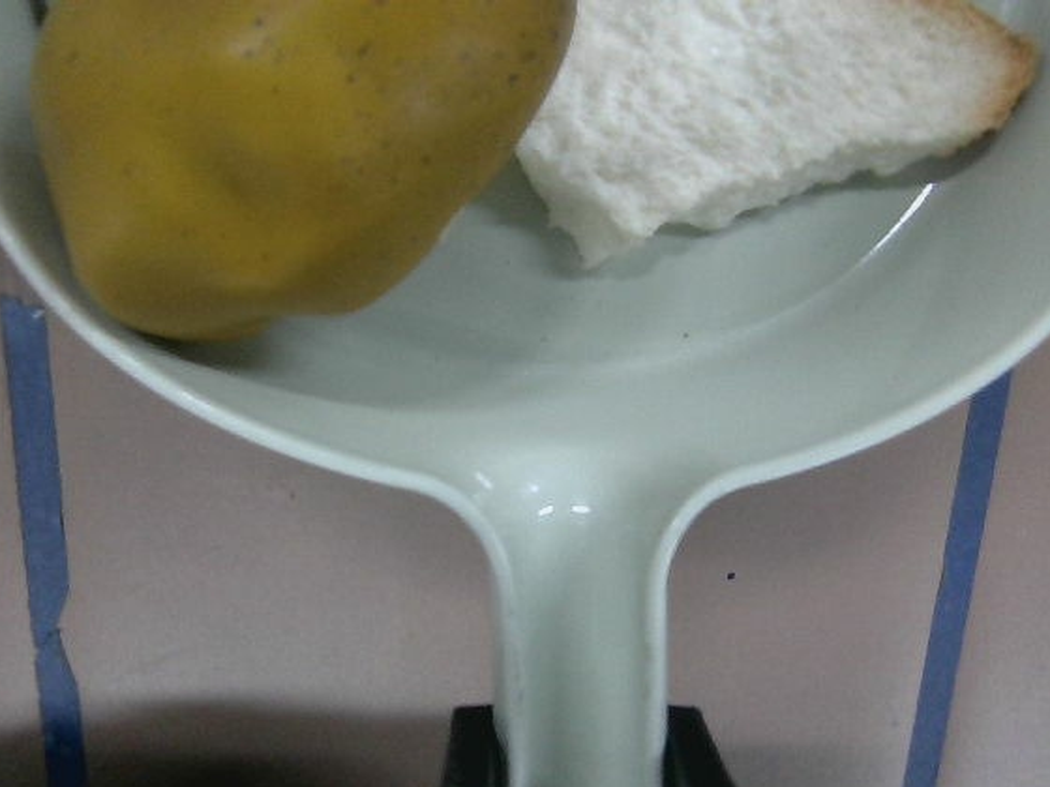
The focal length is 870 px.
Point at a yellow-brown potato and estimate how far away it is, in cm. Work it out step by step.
Position in the image: (257, 160)
Edge pixels: (45, 169), (497, 169)
Apparent span = 497 − 45 = 452 px
Real span ≈ 6.6 cm
Depth = focal length × real span ÷ apparent span = 870 × 6.6 ÷ 452 = 12.7 cm
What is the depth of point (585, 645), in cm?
14.7
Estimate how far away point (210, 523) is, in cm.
21.8
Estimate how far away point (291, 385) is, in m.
0.158
